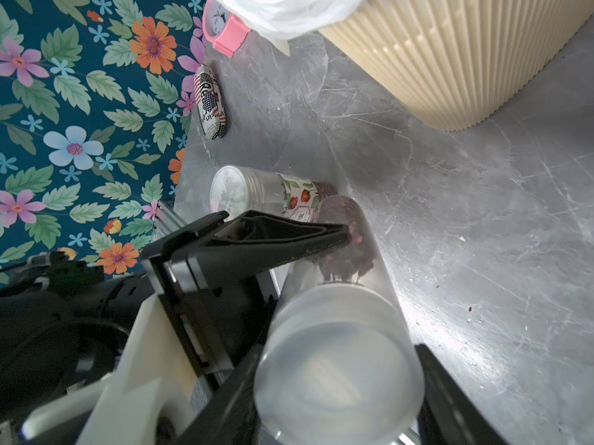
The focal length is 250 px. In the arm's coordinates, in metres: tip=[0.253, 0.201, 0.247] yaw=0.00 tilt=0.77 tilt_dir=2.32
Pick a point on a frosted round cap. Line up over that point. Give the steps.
Frosted round cap: at (229, 189)
Spot straight below the gripper: (333, 358)
Offset right in the picture ≈ -0.174 m
Offset up in the picture ≈ 0.088 m
Picture right, in the arm's axes = (cos(yaw), sin(yaw)) = (cos(0.00), sin(0.00)) = (1.000, 0.000)
Picture up, in the arm's axes = (-sin(yaw), cos(yaw)) = (0.000, 1.000)
Move = offset right * picture right + offset up * picture up = -0.174 * (1.000, 0.000) + 0.088 * (0.000, 1.000) = (-0.174, 0.088) m
Goal = tip + move = (0.253, 0.201) + (-0.174, 0.088) = (0.079, 0.289) m
Length of the move = sqrt((-0.174)^2 + 0.088^2) = 0.195 m
Lined up before moving (within 0.02 m)? 0.195 >= 0.02, so no
